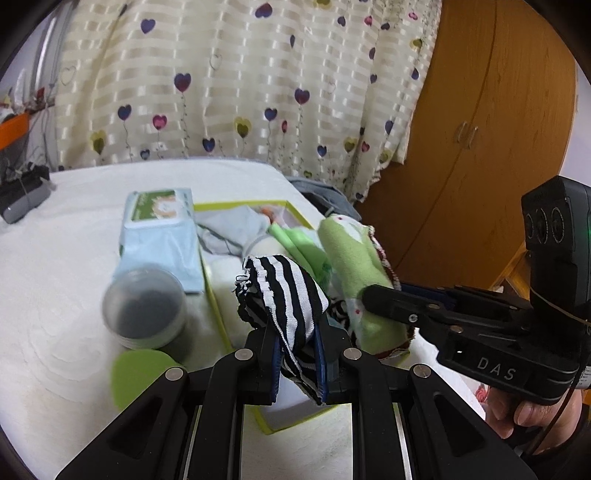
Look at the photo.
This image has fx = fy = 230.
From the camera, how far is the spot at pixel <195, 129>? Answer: The spot at pixel <195, 129> lies at roughly 0.581 metres from the camera.
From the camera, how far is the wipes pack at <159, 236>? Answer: The wipes pack at <159, 236> lies at roughly 0.182 metres from the camera.
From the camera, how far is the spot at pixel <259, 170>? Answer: The spot at pixel <259, 170> lies at roughly 0.523 metres from the camera.
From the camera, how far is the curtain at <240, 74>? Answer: The curtain at <240, 74> lies at roughly 0.533 metres from the camera.
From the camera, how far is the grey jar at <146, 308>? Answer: The grey jar at <146, 308> lies at roughly 0.134 metres from the camera.
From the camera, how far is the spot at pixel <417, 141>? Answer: The spot at pixel <417, 141> lies at roughly 0.804 metres from the camera.
